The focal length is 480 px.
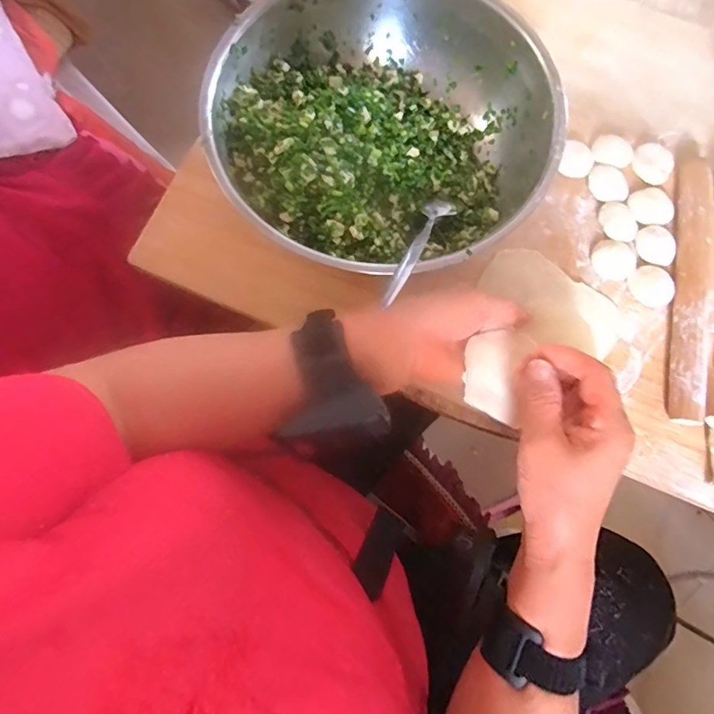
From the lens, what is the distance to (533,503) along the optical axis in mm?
299

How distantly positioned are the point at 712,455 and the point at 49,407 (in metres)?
0.48

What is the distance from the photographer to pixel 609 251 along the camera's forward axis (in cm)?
43.4

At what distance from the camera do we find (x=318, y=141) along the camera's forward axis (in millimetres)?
376

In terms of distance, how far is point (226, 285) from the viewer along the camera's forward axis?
0.44 m

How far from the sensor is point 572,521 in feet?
0.94

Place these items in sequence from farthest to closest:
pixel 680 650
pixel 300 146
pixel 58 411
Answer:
pixel 680 650 → pixel 300 146 → pixel 58 411

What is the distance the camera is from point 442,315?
1.123 feet

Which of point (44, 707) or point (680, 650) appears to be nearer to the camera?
point (44, 707)

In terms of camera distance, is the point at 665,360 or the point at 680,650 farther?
the point at 680,650

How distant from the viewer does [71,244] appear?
538 mm

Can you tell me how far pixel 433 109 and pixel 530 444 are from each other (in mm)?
338

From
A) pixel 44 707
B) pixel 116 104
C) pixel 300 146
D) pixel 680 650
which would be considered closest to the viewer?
pixel 44 707

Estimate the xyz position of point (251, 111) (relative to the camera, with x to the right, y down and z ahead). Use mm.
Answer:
(-89, -208, 403)

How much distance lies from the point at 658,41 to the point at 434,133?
285mm

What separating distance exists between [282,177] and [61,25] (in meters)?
0.64

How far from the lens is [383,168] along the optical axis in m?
0.40

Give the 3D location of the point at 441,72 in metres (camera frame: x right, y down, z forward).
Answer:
(0.084, -0.281, 0.461)

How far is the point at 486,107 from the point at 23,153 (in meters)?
0.51

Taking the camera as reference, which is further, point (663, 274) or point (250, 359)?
point (663, 274)

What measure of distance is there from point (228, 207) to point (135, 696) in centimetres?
36.2

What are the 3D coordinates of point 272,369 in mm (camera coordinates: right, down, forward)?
(-58, 8, 338)

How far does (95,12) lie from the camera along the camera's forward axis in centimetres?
102.5
